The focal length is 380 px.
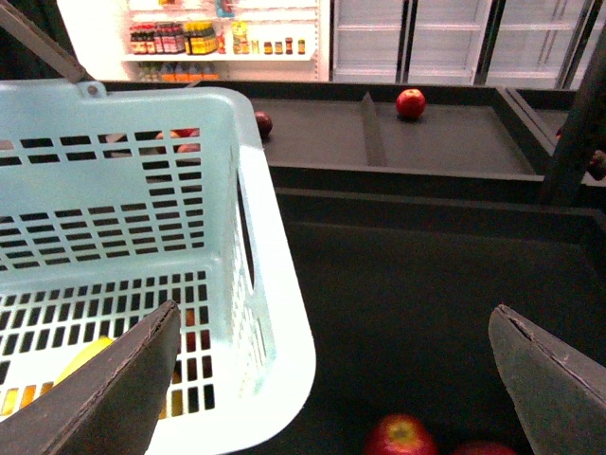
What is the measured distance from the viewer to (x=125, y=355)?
0.076 m

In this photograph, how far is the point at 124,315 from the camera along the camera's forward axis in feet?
1.257

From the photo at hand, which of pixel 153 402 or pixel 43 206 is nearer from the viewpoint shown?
pixel 153 402

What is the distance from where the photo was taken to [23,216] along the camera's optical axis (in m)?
0.361

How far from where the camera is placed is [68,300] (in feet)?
1.297

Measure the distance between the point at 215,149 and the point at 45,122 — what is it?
13.6 cm

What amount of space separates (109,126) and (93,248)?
0.147 meters

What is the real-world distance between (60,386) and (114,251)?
371 millimetres

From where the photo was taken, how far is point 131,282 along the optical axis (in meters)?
0.410

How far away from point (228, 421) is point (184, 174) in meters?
0.274

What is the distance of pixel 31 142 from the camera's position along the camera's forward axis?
0.321 meters

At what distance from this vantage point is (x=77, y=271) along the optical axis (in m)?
0.406

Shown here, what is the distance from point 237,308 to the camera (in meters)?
0.313

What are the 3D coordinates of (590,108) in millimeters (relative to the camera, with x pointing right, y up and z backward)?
(483, 208, -628)

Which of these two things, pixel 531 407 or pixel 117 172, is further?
pixel 117 172

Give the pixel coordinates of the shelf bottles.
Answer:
(185, 40)

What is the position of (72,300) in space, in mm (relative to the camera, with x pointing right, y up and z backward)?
(-244, -72, -396)
